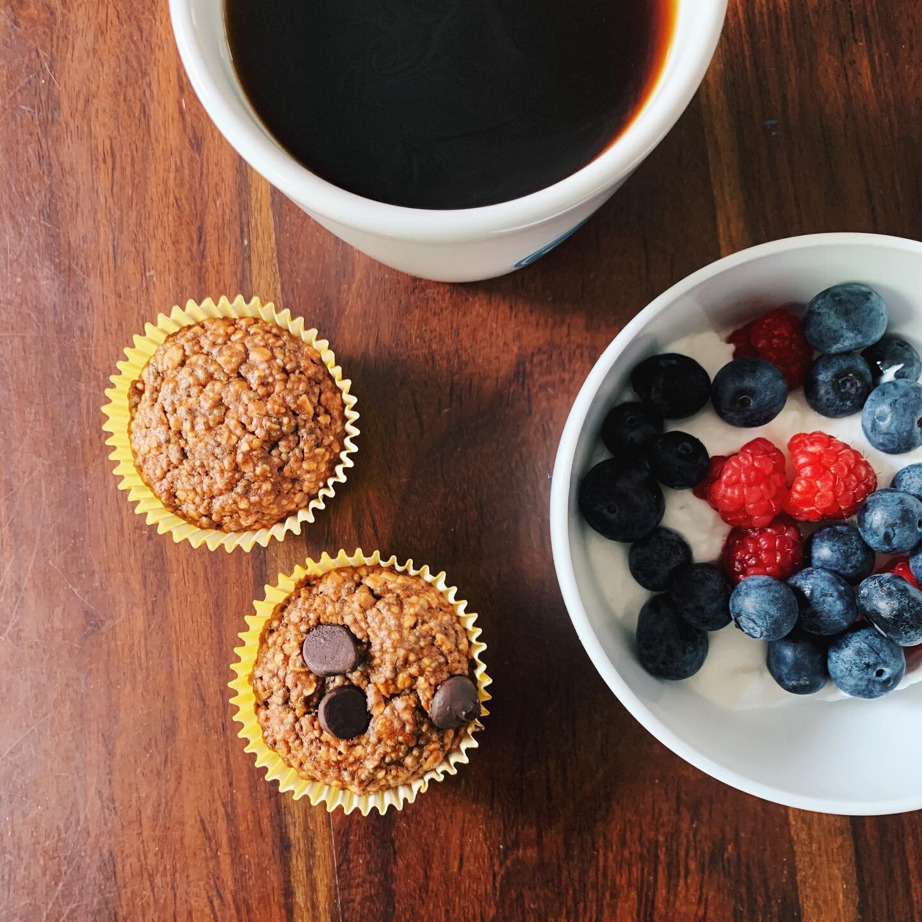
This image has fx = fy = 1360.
depth of the raspberry @ (827, 479) -> About 259 millimeters.
i need the depth for the blueberry @ (668, 641) -> About 262 millimeters.
How far does the yellow paper cupcake liner @ (250, 701) sit from the spot at (921, 310)? -> About 155 millimeters.
Distance from the blueberry @ (668, 641) to the dark chocolate chip @ (330, 650)? -> About 65 millimeters.
What depth does the camera see the yellow paper cupcake liner @ (250, 701) at? -> About 279 millimeters.
